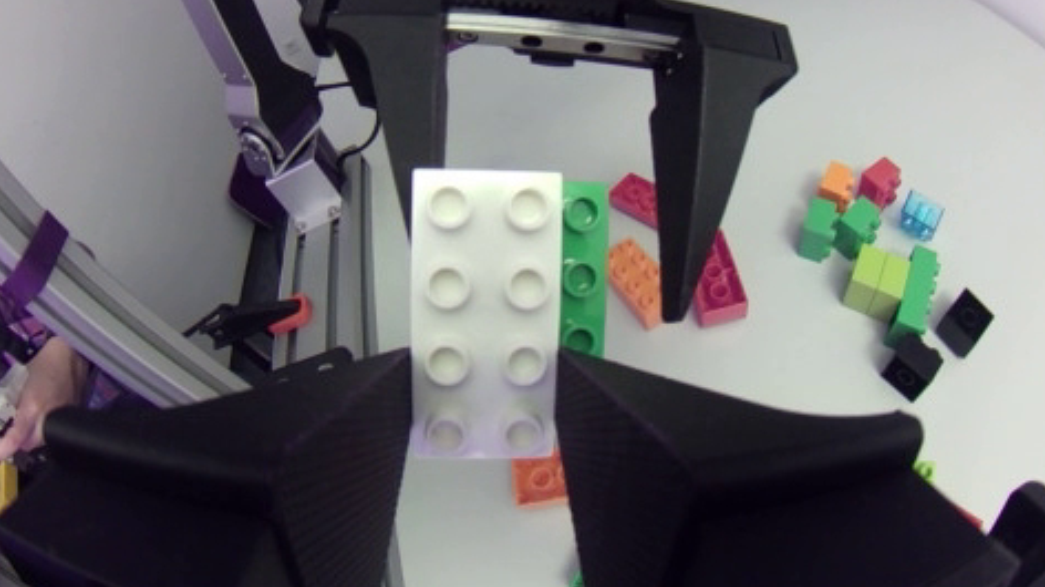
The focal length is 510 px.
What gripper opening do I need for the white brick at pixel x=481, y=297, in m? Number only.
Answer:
0.032
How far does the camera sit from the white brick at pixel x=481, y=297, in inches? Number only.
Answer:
4.2
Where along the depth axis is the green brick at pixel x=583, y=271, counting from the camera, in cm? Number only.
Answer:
12.2
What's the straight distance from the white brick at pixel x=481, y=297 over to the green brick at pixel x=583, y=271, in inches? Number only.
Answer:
1.2
